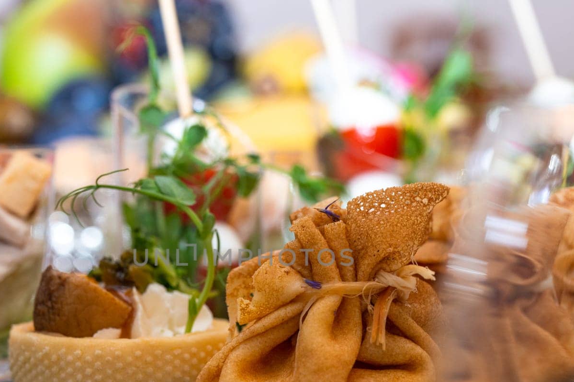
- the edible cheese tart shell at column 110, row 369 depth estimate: 11 in
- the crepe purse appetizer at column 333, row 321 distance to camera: 10 in
